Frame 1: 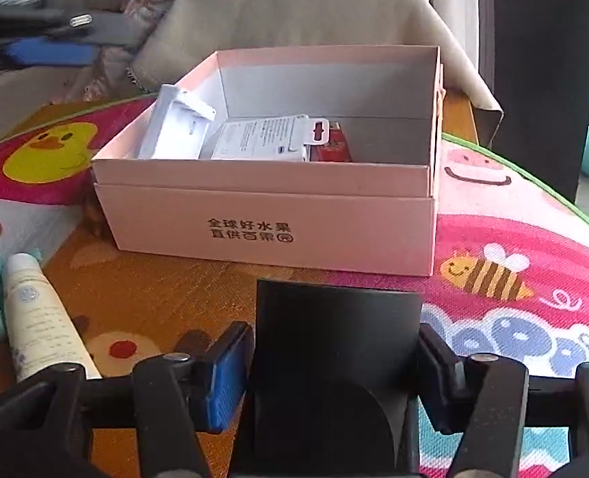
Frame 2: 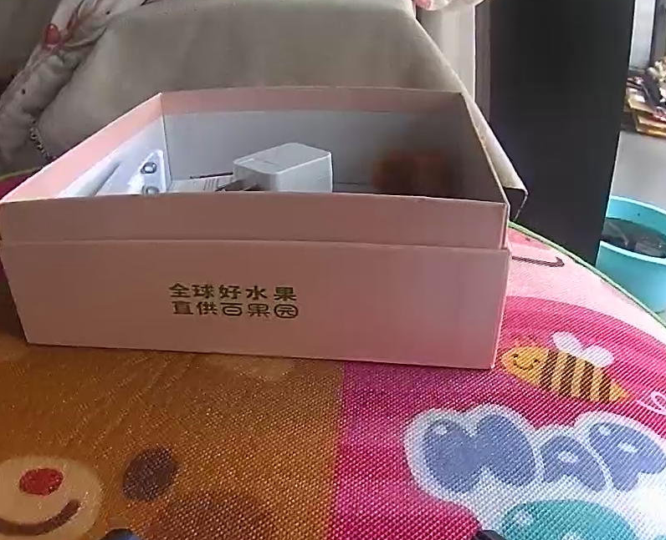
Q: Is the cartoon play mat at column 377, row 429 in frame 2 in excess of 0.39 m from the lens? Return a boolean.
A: false
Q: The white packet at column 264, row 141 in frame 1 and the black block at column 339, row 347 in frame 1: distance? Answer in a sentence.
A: It's about 0.275 m.
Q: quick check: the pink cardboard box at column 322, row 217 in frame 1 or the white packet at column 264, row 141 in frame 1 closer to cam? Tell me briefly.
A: the pink cardboard box
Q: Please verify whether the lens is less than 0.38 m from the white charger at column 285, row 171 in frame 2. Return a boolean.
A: true
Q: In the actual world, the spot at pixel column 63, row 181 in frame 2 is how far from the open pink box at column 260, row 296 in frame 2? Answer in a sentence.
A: The distance is about 0.123 m.
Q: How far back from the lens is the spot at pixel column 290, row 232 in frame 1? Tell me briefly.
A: 0.272 m.
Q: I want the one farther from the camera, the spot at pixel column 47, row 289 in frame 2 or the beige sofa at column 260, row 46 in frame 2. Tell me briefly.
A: The beige sofa at column 260, row 46 in frame 2.
